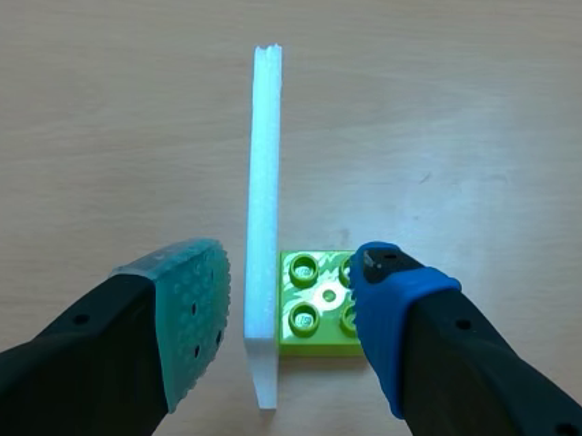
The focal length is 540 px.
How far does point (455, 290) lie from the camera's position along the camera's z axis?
0.097m

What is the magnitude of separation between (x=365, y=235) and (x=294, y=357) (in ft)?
0.172

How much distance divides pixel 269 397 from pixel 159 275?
0.079m

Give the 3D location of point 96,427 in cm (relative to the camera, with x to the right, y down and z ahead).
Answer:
(-3.1, 3.3, 8.5)

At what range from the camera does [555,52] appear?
235 millimetres

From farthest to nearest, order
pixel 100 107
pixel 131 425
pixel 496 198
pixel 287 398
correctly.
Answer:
pixel 100 107 > pixel 496 198 > pixel 287 398 > pixel 131 425

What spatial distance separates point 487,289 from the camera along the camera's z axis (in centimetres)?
19.0

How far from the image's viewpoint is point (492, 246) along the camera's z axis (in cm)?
19.6

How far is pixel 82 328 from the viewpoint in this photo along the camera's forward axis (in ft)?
0.283

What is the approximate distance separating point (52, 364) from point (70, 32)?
0.208 meters

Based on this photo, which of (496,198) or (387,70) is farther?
(387,70)

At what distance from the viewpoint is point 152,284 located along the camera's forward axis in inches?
3.91

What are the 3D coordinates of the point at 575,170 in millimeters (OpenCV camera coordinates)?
(116, -20, 209)

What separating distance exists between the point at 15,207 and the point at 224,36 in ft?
0.366

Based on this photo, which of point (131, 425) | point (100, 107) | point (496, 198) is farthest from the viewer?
point (100, 107)

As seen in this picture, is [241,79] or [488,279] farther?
[241,79]

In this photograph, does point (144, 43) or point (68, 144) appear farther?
point (144, 43)

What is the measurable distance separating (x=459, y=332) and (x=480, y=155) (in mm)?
146

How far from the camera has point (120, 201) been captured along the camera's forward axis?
21.0cm

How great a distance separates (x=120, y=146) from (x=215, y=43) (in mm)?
63

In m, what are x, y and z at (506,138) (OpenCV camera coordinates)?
(0.089, -0.033, 0.216)

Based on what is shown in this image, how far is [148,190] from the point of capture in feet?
0.695

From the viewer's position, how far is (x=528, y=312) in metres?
0.185
